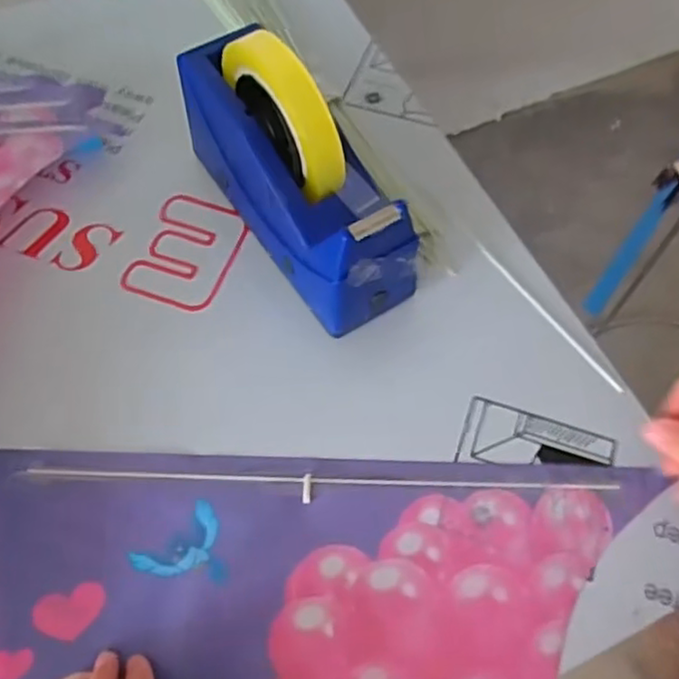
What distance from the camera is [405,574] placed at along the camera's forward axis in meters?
0.398

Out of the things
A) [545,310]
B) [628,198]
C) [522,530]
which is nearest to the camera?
[522,530]

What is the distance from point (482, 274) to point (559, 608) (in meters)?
0.226

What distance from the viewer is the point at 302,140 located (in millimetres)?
420

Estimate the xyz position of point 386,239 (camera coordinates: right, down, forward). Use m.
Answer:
(0.028, -0.060, 0.418)

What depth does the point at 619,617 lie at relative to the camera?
38.8 cm

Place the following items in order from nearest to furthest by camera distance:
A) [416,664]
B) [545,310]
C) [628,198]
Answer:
[416,664] → [545,310] → [628,198]

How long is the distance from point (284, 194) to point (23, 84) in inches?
10.69

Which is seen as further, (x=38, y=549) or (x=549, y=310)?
(x=549, y=310)

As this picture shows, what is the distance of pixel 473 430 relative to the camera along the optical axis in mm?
444

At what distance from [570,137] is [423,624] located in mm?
1083

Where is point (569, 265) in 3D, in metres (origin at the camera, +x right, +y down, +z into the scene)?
(0.370, -0.119, 1.120)

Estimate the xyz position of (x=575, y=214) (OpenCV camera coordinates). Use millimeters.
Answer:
(401, -213, 1181)

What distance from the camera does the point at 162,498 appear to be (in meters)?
0.417

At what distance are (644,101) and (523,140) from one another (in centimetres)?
24.7

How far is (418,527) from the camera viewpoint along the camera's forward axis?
412 mm

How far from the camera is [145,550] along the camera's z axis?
0.402 metres

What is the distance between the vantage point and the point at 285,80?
404mm

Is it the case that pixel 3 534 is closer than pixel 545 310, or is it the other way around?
pixel 3 534

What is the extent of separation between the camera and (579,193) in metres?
1.202

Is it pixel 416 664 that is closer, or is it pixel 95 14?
pixel 416 664

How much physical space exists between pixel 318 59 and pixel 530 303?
29.1 cm

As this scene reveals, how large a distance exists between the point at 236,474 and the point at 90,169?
0.933 ft
